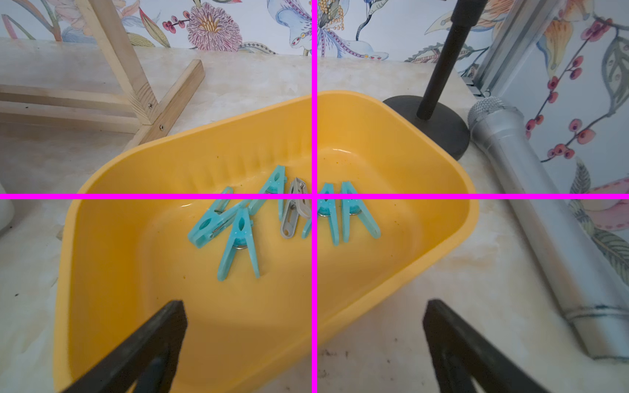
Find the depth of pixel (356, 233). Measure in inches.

About 8.5 inches.

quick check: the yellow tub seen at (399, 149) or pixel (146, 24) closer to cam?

The yellow tub seen at (399, 149) is in front.

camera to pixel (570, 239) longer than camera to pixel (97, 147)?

no

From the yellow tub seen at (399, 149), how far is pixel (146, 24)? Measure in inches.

My estimate is 17.6 inches.

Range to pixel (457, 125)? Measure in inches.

Somewhere near 11.5 inches.

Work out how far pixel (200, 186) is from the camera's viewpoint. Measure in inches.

I'd estimate 8.5 inches.

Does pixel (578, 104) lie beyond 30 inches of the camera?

no

